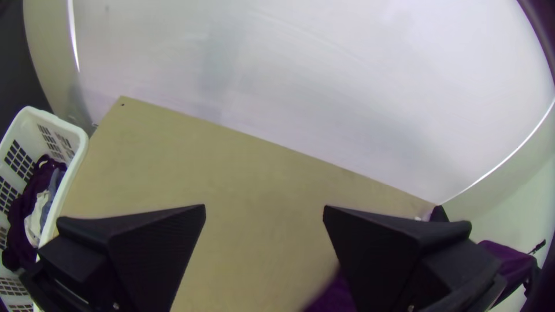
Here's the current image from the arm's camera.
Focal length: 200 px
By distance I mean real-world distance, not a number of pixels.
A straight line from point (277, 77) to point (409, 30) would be 337 millimetres long.
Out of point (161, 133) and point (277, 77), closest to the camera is point (161, 133).
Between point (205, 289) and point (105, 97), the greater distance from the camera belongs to point (105, 97).
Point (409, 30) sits 269 millimetres from the camera.
